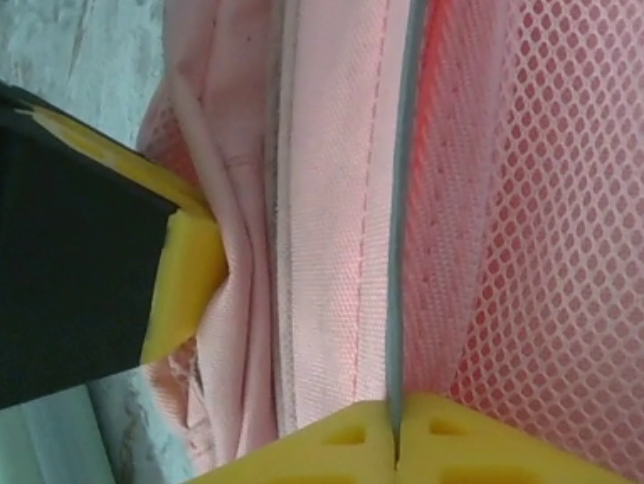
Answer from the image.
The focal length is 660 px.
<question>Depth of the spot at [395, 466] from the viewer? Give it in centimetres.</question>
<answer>7.3 cm</answer>
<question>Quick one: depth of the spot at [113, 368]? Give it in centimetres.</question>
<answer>14.5 cm</answer>
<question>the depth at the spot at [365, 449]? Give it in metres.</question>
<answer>0.077 m</answer>
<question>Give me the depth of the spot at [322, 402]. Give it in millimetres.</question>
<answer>120 mm</answer>
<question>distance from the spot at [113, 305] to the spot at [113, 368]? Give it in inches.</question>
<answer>0.6 in</answer>
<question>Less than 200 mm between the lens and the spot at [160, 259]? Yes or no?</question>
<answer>yes</answer>
